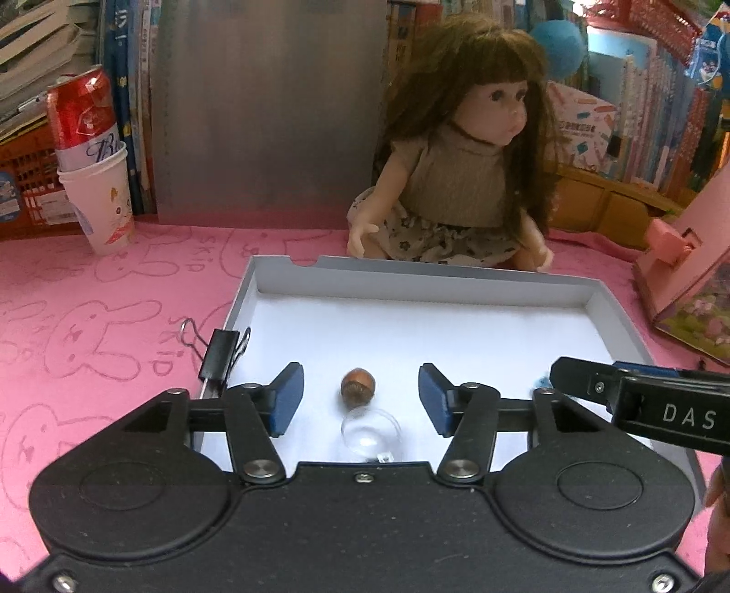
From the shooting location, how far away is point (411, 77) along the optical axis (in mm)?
218

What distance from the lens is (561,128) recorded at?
1.037ft

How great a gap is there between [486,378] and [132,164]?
38.5 centimetres

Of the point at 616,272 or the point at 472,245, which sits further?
the point at 616,272

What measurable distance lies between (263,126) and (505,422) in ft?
1.053

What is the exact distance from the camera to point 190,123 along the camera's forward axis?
28.1cm

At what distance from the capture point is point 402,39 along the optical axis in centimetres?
25.8

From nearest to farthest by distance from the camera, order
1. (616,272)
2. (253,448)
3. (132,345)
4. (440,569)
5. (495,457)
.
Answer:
(440,569)
(253,448)
(495,457)
(132,345)
(616,272)

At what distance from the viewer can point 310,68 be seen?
0.274m

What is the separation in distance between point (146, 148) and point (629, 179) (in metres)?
0.621

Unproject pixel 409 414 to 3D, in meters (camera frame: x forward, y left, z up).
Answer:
(0.188, -0.027, -0.074)

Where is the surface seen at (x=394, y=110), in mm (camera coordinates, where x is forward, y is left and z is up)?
(247, -25, 141)

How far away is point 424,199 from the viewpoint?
28.7 centimetres

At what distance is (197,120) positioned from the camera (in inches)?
11.10

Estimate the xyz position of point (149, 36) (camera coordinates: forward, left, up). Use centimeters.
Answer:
(21.2, 20.8, 24.4)

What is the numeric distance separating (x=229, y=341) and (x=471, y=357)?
15.7 cm

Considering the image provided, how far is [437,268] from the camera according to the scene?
0.246 m

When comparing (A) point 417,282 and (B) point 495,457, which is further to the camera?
(A) point 417,282

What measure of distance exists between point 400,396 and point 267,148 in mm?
262

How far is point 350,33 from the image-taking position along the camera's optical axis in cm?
25.7

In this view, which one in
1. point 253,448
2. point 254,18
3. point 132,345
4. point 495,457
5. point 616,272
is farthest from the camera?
point 616,272

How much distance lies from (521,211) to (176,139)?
34.3 centimetres
